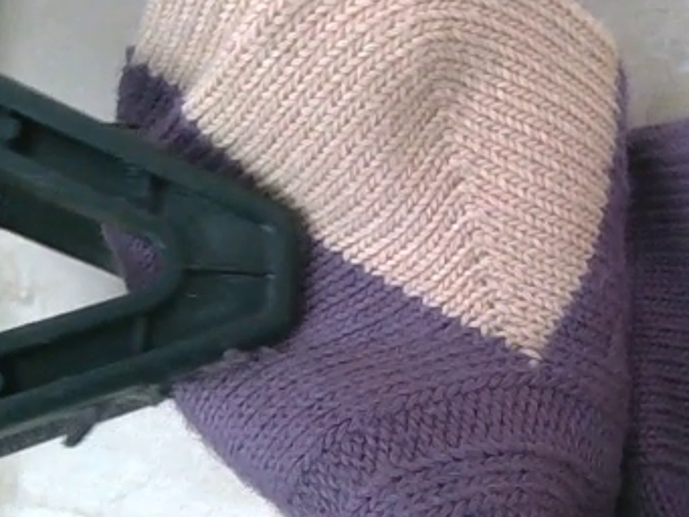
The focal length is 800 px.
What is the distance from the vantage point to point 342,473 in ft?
0.261

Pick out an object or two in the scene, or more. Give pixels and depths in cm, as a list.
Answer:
- rolled sock (423, 374): 8.2 cm

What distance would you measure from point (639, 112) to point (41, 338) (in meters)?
0.084

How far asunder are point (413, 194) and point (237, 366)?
0.092 feet

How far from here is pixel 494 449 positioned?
0.252 feet

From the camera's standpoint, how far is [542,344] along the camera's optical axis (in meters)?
0.083

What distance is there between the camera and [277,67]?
0.286 feet

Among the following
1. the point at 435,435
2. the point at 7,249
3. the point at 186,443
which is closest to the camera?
the point at 435,435

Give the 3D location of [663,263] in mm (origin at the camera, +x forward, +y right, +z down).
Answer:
(96, 40, 1)

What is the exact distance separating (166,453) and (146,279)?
3.98 inches

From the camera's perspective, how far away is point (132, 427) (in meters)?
0.197

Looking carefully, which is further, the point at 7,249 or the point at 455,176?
the point at 7,249

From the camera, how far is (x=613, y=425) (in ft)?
0.284

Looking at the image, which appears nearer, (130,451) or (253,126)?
(253,126)

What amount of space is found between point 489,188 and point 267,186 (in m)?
0.025

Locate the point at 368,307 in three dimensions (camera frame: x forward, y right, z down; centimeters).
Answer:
(8.8, 0.3, 0.5)

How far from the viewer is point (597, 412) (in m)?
0.084

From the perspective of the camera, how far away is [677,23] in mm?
110
